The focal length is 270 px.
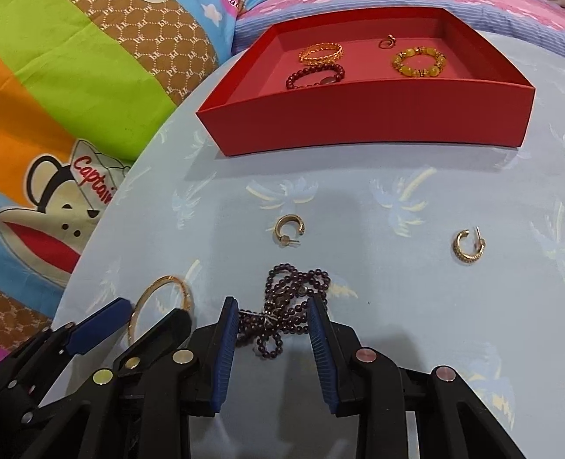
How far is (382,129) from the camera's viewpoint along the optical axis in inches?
6.41

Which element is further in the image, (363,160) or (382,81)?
(363,160)

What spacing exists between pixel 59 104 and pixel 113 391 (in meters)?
0.325

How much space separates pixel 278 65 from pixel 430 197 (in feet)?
0.893

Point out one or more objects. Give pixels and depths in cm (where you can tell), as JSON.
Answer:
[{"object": "small ring", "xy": [386, 42]}, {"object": "gold bracelet", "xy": [321, 52]}, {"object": "yellow bead bracelet", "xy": [418, 61]}, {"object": "purple bead bracelet", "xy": [315, 76]}, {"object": "dark purple bead string", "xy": [291, 308]}, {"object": "red tray", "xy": [379, 124], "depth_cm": 16.0}]

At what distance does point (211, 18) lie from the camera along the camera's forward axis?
0.371 m

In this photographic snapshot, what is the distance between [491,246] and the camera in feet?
0.371

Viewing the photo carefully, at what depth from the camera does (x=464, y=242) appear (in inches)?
4.76

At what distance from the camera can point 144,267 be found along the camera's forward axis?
0.187 metres

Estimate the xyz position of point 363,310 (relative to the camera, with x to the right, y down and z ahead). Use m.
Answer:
(0.039, 0.039, 0.123)

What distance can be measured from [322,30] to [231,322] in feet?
1.220

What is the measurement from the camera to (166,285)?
0.170 m

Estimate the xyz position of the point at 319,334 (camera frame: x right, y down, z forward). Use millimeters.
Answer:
(14, 38, 92)

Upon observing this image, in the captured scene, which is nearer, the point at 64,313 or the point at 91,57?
the point at 64,313

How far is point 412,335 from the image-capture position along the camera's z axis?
4.25 inches

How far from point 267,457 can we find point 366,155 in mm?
188

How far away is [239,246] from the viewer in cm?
16.8

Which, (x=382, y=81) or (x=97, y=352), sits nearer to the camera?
(x=382, y=81)
